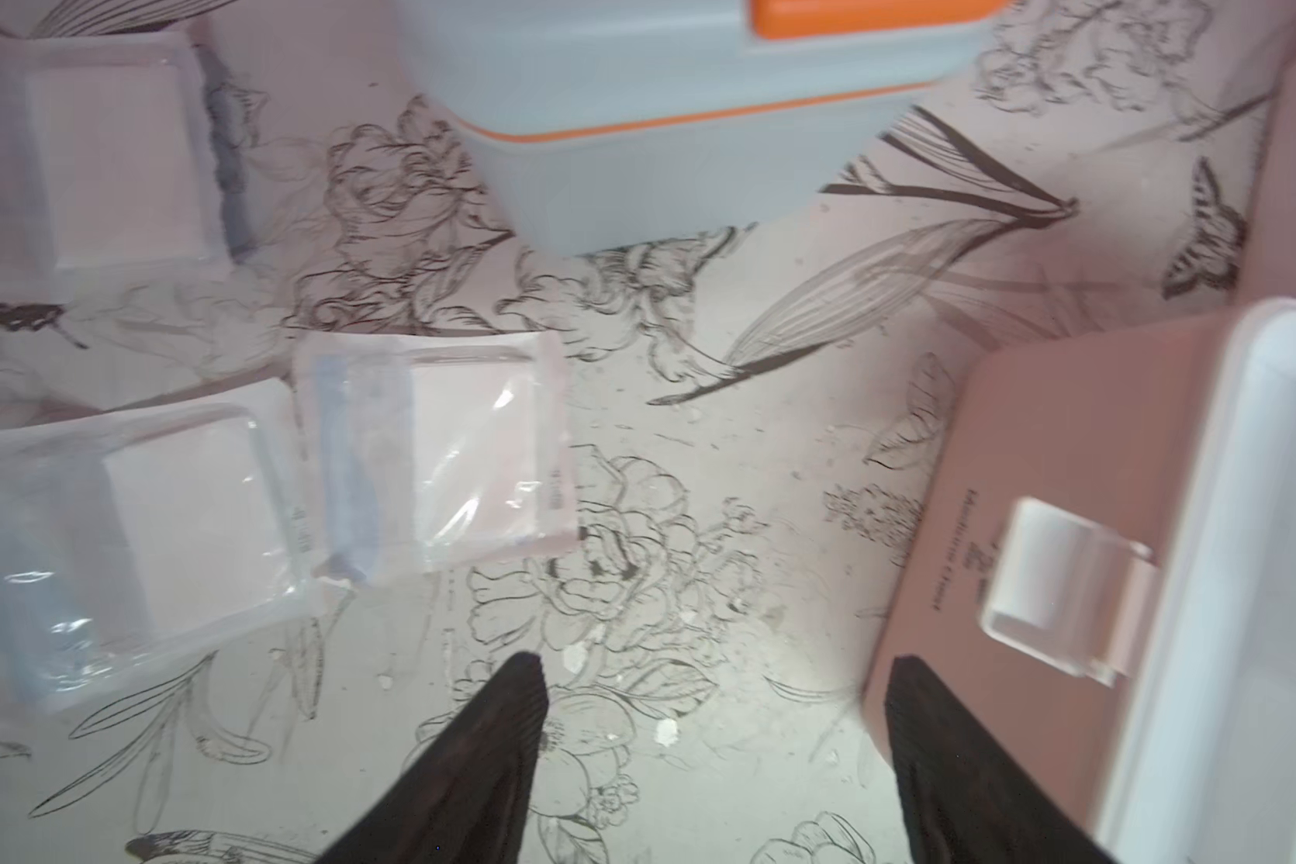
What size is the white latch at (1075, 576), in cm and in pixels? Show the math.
Actual size: about 4.7 cm
Edge pixels: (1047, 662), (1094, 522)
Size in pixels = sqrt((1094 - 1047)^2 + (662 - 522)^2) = 148 px
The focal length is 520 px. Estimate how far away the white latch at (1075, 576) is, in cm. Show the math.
Depth = focal length * actual size / size in pixels = 520 * 4.7 / 148 = 16.5 cm
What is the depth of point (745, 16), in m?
0.107
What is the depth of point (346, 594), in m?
0.225
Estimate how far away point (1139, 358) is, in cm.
19.3
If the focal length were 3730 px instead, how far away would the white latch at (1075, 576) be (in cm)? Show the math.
Depth = focal length * actual size / size in pixels = 3730 * 4.7 / 148 = 118.5 cm
